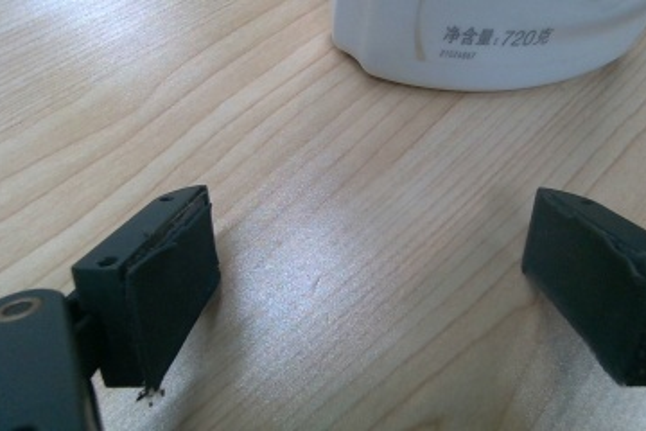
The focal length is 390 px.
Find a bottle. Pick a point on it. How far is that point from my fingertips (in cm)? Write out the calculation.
Where the fingertips would meet: pixel (381, 222), depth ≈ 11.2 cm
Bottle: pixel (471, 45), depth ≈ 10.8 cm
Forward = object depth − fingertip depth = 10.8 − 11.2 = -0.4 cm
Right of the fingertips ≈ 2.5 cm
Down from the fingertips ≈ -4.9 cm
Total distance = √(forward² + right² + down²) = √((-0.4)² + 2.5² + (-4.9)²) = 5.5 cm
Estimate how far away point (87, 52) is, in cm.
13.2
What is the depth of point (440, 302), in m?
0.099
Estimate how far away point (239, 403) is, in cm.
8.8
